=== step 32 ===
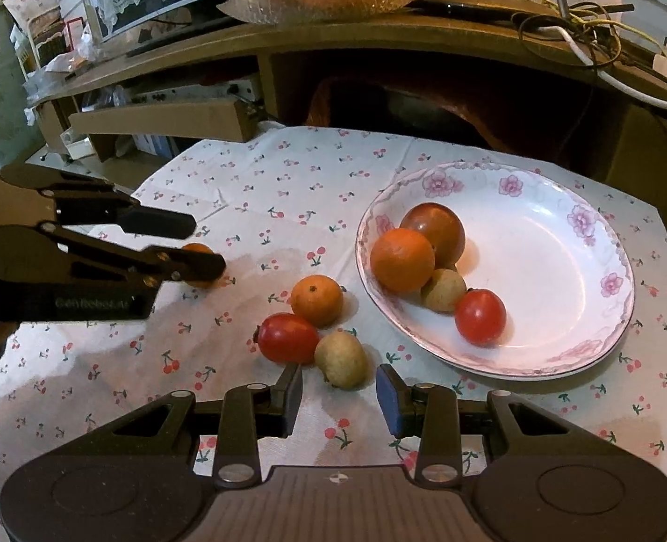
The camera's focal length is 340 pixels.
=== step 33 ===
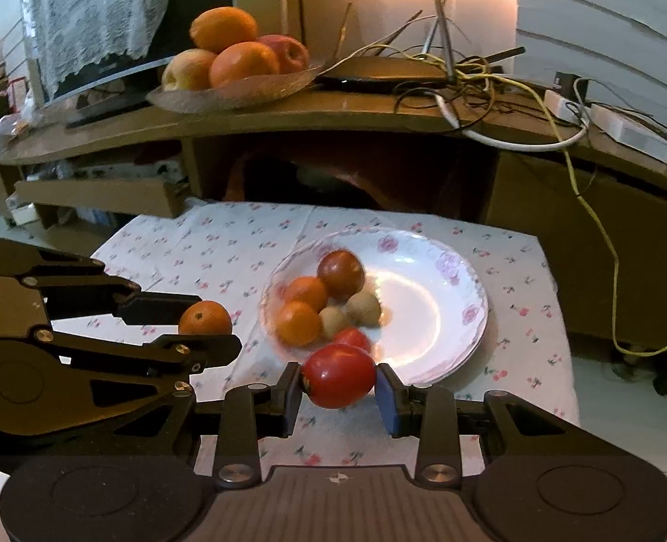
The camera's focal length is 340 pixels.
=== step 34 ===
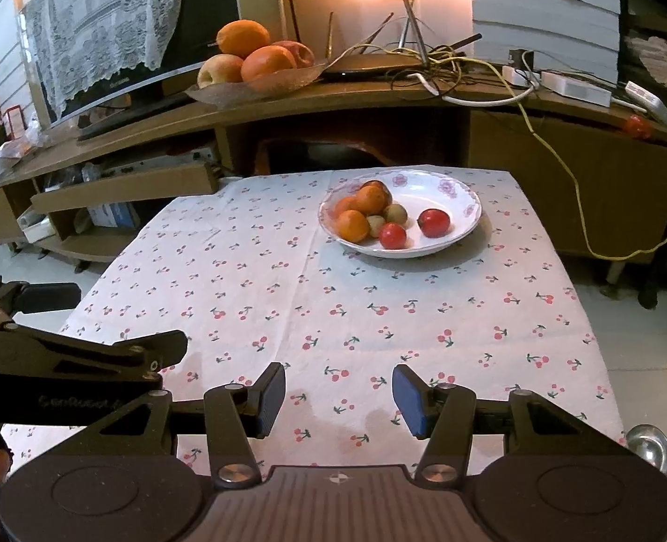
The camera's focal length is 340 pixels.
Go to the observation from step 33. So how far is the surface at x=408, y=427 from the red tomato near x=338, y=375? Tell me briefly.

roughly 4.3 centimetres

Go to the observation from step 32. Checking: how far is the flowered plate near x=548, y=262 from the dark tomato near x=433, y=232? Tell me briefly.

9.1 centimetres or so.

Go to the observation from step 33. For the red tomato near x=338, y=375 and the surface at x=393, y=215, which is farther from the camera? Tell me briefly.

Looks like the surface at x=393, y=215.

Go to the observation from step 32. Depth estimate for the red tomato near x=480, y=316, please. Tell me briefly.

Estimated at 16.5 centimetres.

